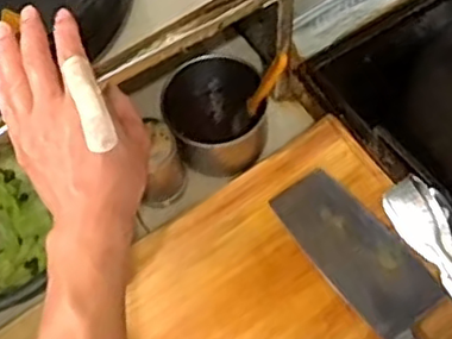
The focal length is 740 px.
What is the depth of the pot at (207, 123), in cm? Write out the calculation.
Opposite edges: (213, 54), (213, 176)
True span: about 15.1 cm
Span in the image = 176 - 54 = 122 px
Distance from the camera = focal length * true span / span in the image = 740 * 15.1 / 122 = 91.6 cm
